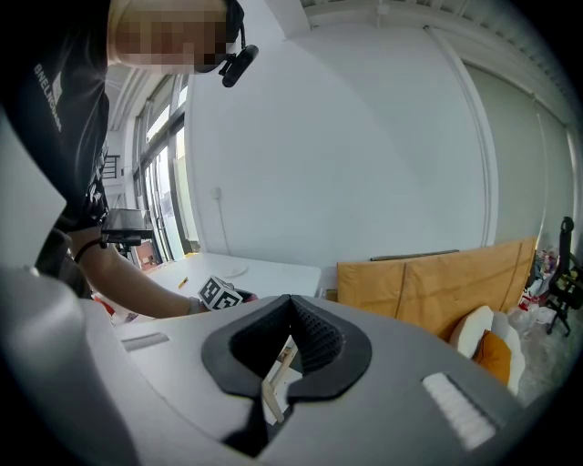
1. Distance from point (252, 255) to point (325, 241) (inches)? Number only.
21.9
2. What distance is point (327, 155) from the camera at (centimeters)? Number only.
69.4
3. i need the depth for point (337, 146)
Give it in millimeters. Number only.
666
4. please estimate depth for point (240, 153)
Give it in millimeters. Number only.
855
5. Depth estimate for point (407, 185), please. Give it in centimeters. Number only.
59.4
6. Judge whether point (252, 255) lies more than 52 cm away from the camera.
yes
